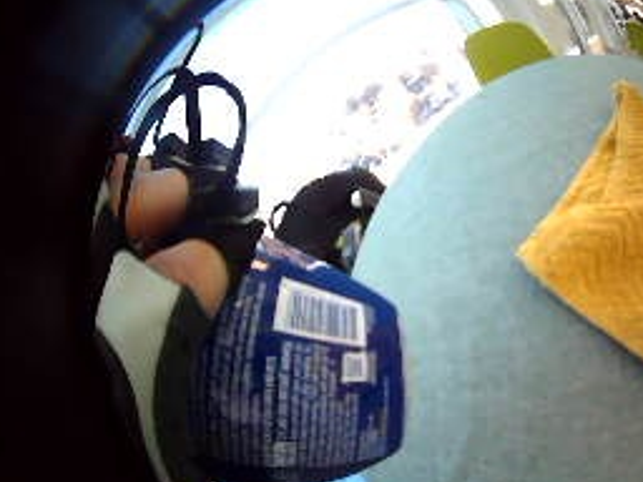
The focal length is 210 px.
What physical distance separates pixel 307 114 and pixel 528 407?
4.167 metres

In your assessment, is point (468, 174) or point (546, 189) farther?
point (468, 174)

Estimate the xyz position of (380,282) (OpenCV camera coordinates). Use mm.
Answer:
(73, 53, 250)

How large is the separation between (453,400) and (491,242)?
0.139 meters

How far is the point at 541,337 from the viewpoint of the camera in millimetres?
64

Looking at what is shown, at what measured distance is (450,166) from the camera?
0.754 ft

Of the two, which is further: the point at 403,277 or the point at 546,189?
the point at 403,277

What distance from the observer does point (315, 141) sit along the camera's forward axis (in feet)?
11.225

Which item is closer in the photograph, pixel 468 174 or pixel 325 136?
pixel 468 174

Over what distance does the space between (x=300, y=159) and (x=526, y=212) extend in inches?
142.25

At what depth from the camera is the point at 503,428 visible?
55 mm

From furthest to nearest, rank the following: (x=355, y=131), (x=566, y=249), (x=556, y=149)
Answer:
(x=355, y=131)
(x=556, y=149)
(x=566, y=249)

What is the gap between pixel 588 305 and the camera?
3.8 centimetres

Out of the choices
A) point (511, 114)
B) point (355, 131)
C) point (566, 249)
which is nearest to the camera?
point (566, 249)

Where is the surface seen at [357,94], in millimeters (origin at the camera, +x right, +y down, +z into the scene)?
(337, -2541, 3034)

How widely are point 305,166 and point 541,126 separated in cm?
345.9

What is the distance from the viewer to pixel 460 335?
122mm

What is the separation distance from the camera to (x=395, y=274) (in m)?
0.230

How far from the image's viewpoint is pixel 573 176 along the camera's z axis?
6.9 cm

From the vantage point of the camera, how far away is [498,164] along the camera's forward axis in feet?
0.512

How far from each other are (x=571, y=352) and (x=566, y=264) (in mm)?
60

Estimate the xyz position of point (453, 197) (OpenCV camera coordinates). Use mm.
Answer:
(146, -55, 199)

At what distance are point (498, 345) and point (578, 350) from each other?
6.0 centimetres
